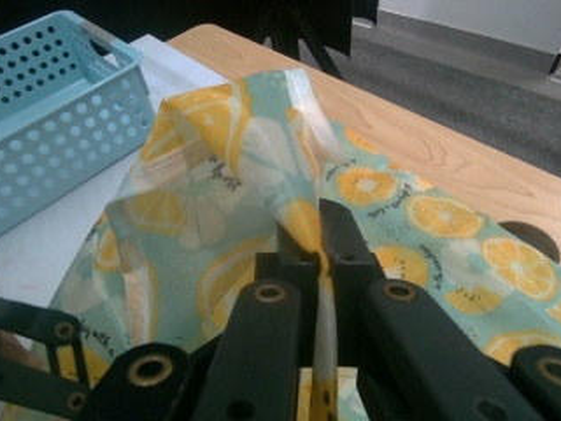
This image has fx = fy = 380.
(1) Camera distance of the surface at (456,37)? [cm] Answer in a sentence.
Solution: The surface at (456,37) appears at a camera distance of 151.6 centimetres.
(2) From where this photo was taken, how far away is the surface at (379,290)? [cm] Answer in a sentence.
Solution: From the viewpoint of this photo, the surface at (379,290) is 7.1 centimetres away.
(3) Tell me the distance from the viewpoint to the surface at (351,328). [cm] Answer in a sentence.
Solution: The distance from the camera to the surface at (351,328) is 7.7 centimetres.
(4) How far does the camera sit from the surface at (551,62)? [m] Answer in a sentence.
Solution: The surface at (551,62) sits 1.331 metres from the camera.
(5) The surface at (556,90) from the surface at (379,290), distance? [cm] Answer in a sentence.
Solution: Measured point to point, the surface at (556,90) and the surface at (379,290) are 159.8 centimetres apart.
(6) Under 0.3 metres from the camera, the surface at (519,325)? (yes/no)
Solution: yes
